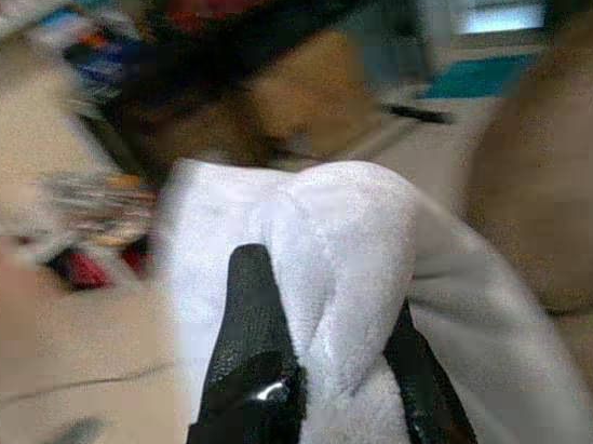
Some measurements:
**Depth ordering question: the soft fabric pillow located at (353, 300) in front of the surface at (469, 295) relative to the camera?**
Yes.

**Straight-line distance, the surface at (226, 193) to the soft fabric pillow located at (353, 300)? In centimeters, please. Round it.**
8 cm.

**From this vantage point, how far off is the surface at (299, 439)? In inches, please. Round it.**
2 in.

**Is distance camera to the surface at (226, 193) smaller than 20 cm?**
Yes.

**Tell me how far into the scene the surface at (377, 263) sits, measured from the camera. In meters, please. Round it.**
0.06 m.

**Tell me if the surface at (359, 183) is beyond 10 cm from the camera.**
No.

